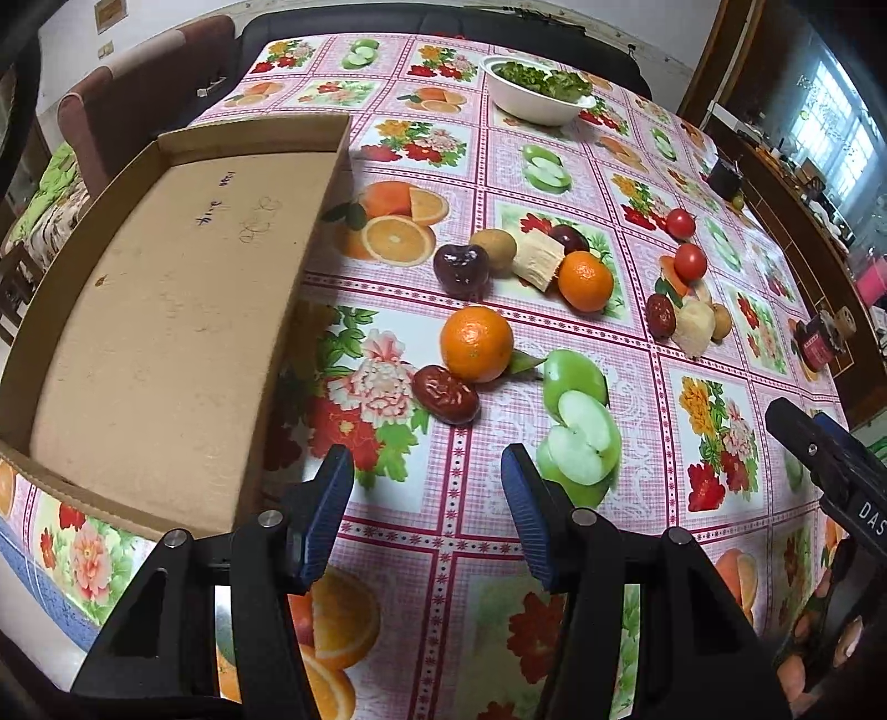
If the image were rotated by four quarter turns, would the empty cardboard tray seen at column 166, row 310 sit on the left or right?
left
Which of the kiwi or the red date sits with a smaller gap to the image's upper border?
the kiwi
